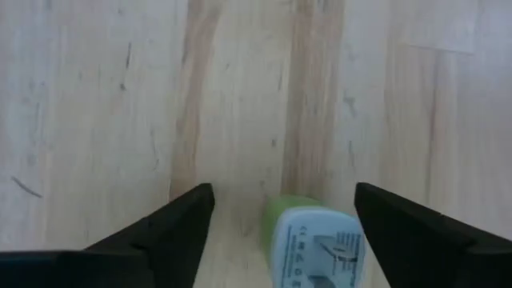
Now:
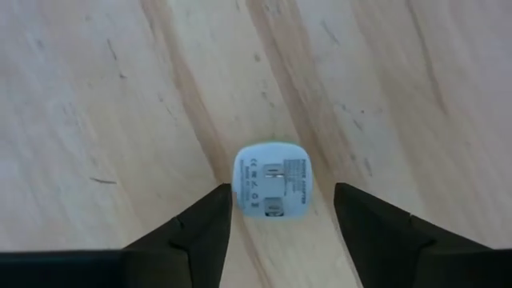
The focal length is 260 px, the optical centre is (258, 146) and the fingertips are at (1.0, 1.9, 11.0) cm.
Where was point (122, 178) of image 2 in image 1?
[51, 192]
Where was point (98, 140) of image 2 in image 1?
[50, 140]
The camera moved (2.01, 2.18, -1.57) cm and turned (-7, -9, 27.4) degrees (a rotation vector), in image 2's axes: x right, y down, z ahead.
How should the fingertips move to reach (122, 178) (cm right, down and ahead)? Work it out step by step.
In image 1: (51, 192)
Lens distortion: small
Corrected for the turn = (51, 192) rotated by (7, 9, -27.4) degrees = (145, 228)
Shift in y = 228 - 178 = 50 px
Pixels from centre = 228 - 146 = 82 px
Depth = (focal length × move down - pixels from centre × move ahead) / shift = (260 × 2.18 - 82 × (-1.57)) / 50 = (566.8 - (-128.74)) / 50 = 695.54 / 50 = 13.9 cm
Right of the camera = (x - centre x) × depth / focal length = (122 - 258) × 13.9 / 260 = -7.3 cm
Down from the camera = (y - centre y) × depth / focal length = (178 - 146) × 13.9 / 260 = 1.7 cm
Offset = (right, down, depth) - fingertips = (-7.3, 1.7, 13.9) - (1.0, 1.9, 11.0) = (-8.3, -0.2, 2.9) cm
Between the fingers? no
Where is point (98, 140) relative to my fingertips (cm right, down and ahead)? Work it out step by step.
In image 1: (50, 140)
Lens distortion: small
Corrected for the turn = (50, 140) rotated by (7, 9, -27.4) degrees = (121, 189)
Shift in y = 189 - 140 = 49 px
Pixels from centre = 189 - 146 = 43 px
Depth = (focal length × move down - pixels from centre × move ahead) / shift = (260 × 2.18 - 43 × (-1.57)) / 49 = (566.8 - (-67.51)) / 49 = 634.31 / 49 = 12.9 cm
Right of the camera = (x - centre x) × depth / focal length = (98 - 258) × 12.9 / 260 = -7.9 cm
Down from the camera = (y - centre y) × depth / focal length = (140 - 146) × 12.9 / 260 = -0.3 cm
Offset = (right, down, depth) - fingertips = (-7.9, -0.3, 12.9) - (1.0, 1.9, 11.0) = (-8.9, -2.2, 1.9) cm
Between the fingers? no
